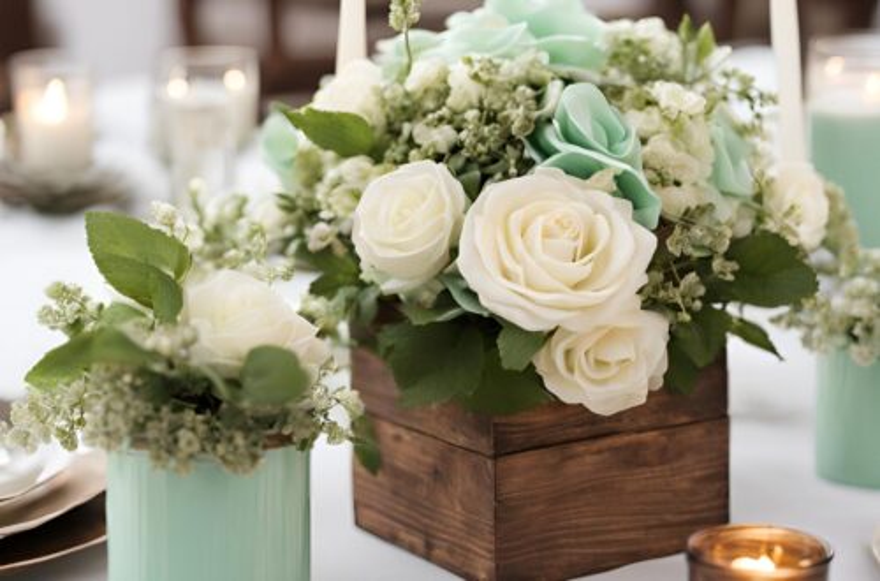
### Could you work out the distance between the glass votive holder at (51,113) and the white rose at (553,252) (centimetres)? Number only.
102.6

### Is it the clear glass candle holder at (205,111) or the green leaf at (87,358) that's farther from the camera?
clear glass candle holder

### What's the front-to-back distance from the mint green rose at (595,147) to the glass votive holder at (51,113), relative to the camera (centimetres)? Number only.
91.1

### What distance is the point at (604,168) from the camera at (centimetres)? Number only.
117.7

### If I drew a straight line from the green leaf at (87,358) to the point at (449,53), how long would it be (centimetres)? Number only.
28.3

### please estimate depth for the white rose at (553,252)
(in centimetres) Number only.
112.9

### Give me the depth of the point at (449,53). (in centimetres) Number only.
127.2

